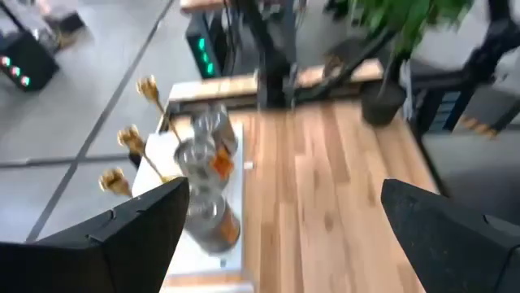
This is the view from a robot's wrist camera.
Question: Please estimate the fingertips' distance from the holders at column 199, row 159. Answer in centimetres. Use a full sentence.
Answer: The holders at column 199, row 159 lies roughly 35.7 centimetres from the fingertips.

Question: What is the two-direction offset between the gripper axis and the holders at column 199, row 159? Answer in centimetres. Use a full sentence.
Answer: To line the gripper up with the holders at column 199, row 159 in its own frame, it should move 11.7 centimetres to the left and 11.4 centimetres down.

